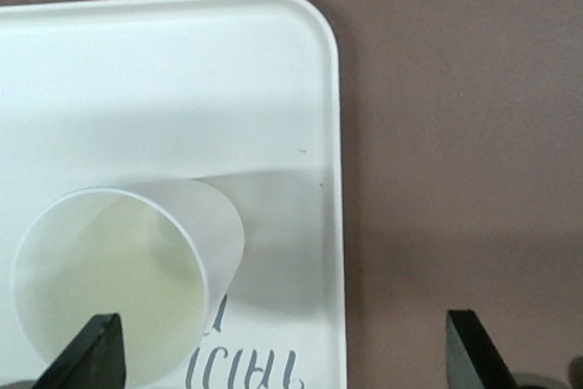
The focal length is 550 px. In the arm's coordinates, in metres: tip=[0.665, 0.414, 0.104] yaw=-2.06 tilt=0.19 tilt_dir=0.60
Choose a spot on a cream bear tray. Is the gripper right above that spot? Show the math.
Cream bear tray: pixel (0, 111)
Spot straight below the gripper: (332, 238)
Offset right in the picture ≈ -0.178 m
Offset up in the picture ≈ 0.064 m
Picture right, in the arm's axes = (cos(yaw), sin(yaw)) = (cos(-2.06), sin(-2.06)) = (-0.470, -0.883)
Picture up, in the arm's axes = (-sin(yaw), cos(yaw)) = (0.883, -0.470)
Move = offset right × picture right + offset up × picture up = -0.178 × (-0.470, -0.883) + 0.064 × (0.883, -0.470) = (0.140, 0.127) m
Goal = tip + move = (0.665, 0.414) + (0.140, 0.127) = (0.805, 0.541) m
Distance to move = √(0.140² + 0.127²) = 0.189 m
Lined up (within 0.02 m)? 0.189 ≥ 0.02, so no
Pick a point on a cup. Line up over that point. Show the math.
Cup: pixel (149, 253)
Spot straight below the gripper: (332, 238)
Offset right in the picture ≈ -0.095 m
Offset up in the picture ≈ -0.011 m
Picture right, in the arm's axes = (cos(yaw), sin(yaw)) = (cos(-2.06), sin(-2.06)) = (-0.470, -0.883)
Picture up, in the arm's axes = (-sin(yaw), cos(yaw)) = (0.883, -0.470)
Move = offset right × picture right + offset up × picture up = -0.095 × (-0.470, -0.883) + (-0.011) × (0.883, -0.470) = (0.035, 0.089) m
Goal = tip + move = (0.665, 0.414) + (0.035, 0.089) = (0.700, 0.503) m
Distance to move = √(0.035² + 0.089²) = 0.096 m
Already lined up (within 0.02 m)? 0.096 ≥ 0.02, so no
